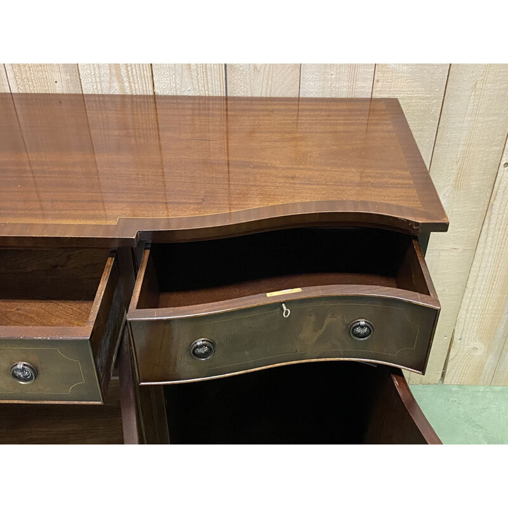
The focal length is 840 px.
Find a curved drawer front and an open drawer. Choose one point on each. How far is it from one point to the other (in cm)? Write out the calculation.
Curved drawer front: at (285, 336), depth ≈ 117.0 cm
Open drawer: at (280, 301), depth ≈ 112.6 cm
Difference in the image plane ≈ 5.2 cm
Depth difference = 117.0 - 112.6 = 4.4 cm
Straight-line distance = √(difference in the image plane² + depth difference²) = √(5.2² + 4.4²) = 6.8 cm
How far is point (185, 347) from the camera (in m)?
1.15
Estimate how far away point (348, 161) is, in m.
1.28
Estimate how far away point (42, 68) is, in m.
1.45
